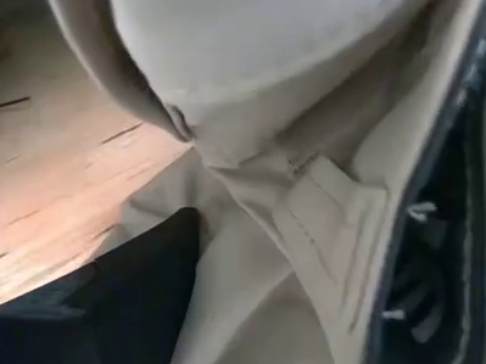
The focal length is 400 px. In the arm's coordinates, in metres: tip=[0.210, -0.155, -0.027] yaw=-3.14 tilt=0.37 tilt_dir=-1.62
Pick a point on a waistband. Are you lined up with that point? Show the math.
Waistband: pixel (312, 217)
Where the gripper would land: (316, 228)
Offset right in the image ~ -0.003 m
Offset up in the image ~ 0.006 m
Image right, in the arm's axes = (cos(yaw), sin(yaw)) = (cos(-3.14), sin(-3.14)) = (-1.000, -0.002)
Image up, in the arm's axes = (-sin(yaw), cos(yaw)) = (0.002, -1.000)
Move = offset right * image right + offset up * image up = -0.003 * (-1.000, -0.002) + 0.006 * (0.002, -1.000) = (0.003, -0.006) m
Target = tip + move = (0.210, -0.155) + (0.003, -0.006) = (0.213, -0.161) m
Length of the move = sqrt(0.003**2 + (-0.006)**2) = 0.007 m
Lined up (within 0.02 m)? 0.007 < 0.02, so yes
